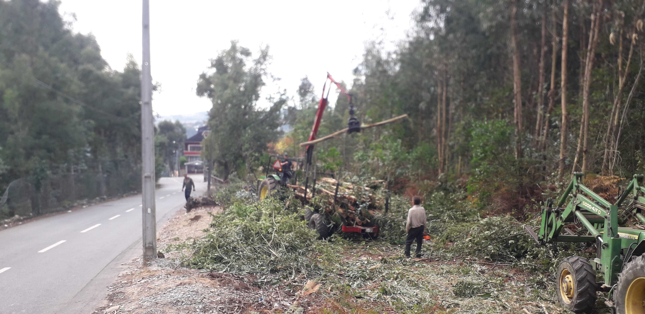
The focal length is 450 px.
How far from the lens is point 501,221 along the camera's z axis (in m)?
9.60

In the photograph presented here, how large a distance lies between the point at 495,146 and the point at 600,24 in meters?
4.78

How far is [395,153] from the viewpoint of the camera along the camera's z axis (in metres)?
23.6

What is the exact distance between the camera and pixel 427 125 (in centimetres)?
2886

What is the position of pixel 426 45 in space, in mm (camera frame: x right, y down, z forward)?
(5454, -5814, 23344)

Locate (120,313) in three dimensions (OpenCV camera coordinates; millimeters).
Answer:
(-2559, 1977, 5652)

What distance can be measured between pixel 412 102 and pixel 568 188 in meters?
21.5

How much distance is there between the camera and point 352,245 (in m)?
10.7

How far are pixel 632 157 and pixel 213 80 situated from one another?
29.2 meters

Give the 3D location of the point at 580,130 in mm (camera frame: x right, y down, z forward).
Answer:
(7100, -733, 12289)

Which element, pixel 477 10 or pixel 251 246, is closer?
pixel 251 246

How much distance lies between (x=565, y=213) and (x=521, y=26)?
495 inches

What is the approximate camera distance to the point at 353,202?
11156 millimetres

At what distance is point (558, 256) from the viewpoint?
7629mm

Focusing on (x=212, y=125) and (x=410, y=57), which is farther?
(x=212, y=125)

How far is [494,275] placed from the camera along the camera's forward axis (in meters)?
7.73

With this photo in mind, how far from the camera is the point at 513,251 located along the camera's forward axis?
347 inches

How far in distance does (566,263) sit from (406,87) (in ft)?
71.7

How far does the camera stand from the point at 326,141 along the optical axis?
3450 centimetres

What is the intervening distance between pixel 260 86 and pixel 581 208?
29.0 metres

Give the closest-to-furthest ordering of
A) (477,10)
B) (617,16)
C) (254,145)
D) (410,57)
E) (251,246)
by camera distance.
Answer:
1. (251,246)
2. (617,16)
3. (477,10)
4. (410,57)
5. (254,145)

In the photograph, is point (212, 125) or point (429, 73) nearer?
point (429, 73)

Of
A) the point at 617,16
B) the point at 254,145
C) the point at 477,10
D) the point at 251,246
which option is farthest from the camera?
the point at 254,145
